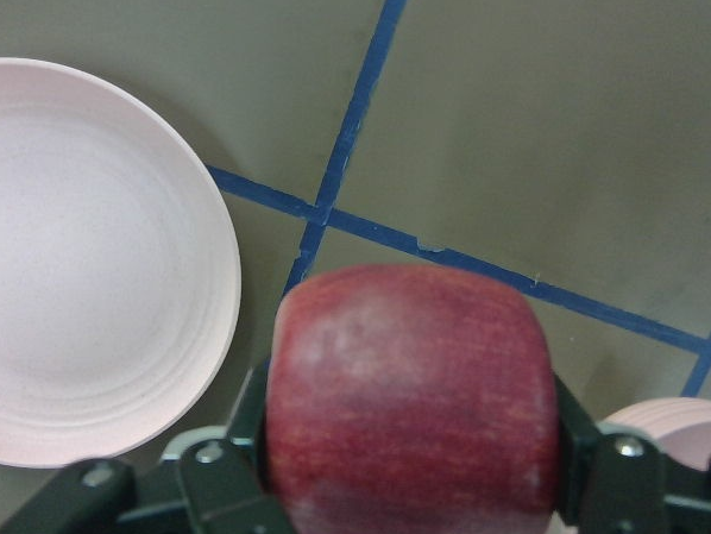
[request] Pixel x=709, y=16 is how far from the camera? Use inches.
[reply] Pixel x=709, y=16 has a depth from the camera of 11.3 inches.
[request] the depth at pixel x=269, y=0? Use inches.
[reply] Pixel x=269, y=0 sits 10.7 inches from the camera.
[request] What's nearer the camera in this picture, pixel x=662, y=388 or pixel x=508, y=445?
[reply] Between pixel x=662, y=388 and pixel x=508, y=445, the one more in the foreground is pixel x=508, y=445.
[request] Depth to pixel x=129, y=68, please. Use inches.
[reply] Measured from the camera, pixel x=129, y=68 is 10.8 inches away.
